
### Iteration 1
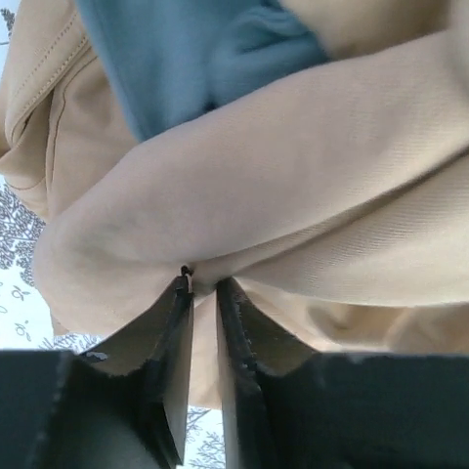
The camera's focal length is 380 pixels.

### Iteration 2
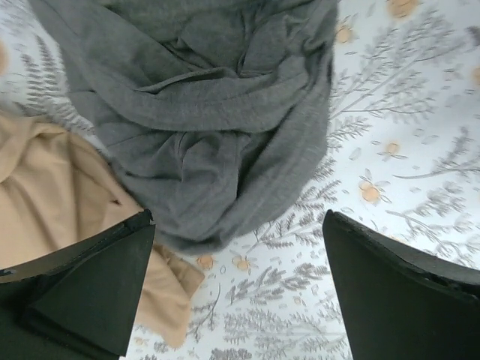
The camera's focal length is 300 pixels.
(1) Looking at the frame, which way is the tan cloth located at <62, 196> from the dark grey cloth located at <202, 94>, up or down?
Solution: down
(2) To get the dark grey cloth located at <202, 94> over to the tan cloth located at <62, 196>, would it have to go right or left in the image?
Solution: left
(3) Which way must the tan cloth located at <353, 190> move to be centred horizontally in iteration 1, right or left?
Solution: left
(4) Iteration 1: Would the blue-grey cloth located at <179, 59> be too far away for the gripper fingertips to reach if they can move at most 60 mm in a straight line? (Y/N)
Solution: Y.
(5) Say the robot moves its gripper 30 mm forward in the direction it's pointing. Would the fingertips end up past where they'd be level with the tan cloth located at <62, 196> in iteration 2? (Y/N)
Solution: N.
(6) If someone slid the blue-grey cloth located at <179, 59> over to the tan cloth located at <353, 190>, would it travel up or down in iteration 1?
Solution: down
